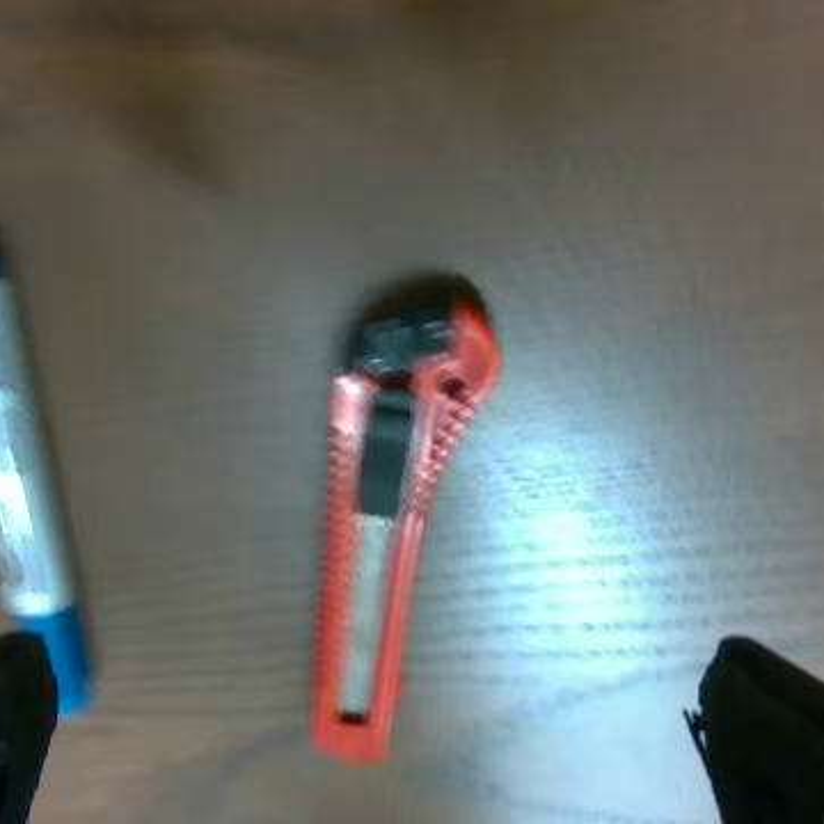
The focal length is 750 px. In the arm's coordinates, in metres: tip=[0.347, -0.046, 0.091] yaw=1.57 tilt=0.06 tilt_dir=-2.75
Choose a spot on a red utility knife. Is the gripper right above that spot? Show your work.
Red utility knife: at (422, 362)
Spot straight below the gripper: (375, 413)
Gap right in the picture: about 0.011 m
Gap up in the picture: about 0.012 m
Picture right, in the arm's axes = (cos(yaw), sin(yaw)) = (cos(1.57), sin(1.57)) = (0.001, 1.000)
Picture up, in the arm's axes = (-sin(yaw), cos(yaw)) = (-1.000, 0.001)
Move = gap right * picture right + gap up * picture up = 0.011 * (0.001, 1.000) + 0.012 * (-1.000, 0.001) = (-0.012, 0.011) m
Goal = tip + move = (0.347, -0.046) + (-0.012, 0.011) = (0.335, -0.035) m
Length of the move = sqrt((-0.012)^2 + 0.011^2) = 0.016 m
Lined up (within 0.02 m)? 0.016 < 0.02, so yes
